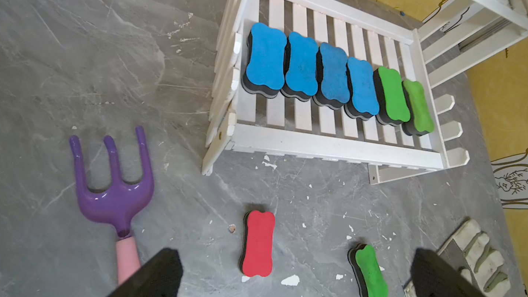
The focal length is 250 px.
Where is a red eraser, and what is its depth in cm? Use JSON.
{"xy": [257, 262], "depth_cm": 30.3}
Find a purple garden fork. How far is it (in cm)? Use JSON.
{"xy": [112, 207], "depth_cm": 27.2}
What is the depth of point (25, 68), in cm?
28.8
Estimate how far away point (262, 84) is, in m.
0.238
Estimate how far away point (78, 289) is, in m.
0.247
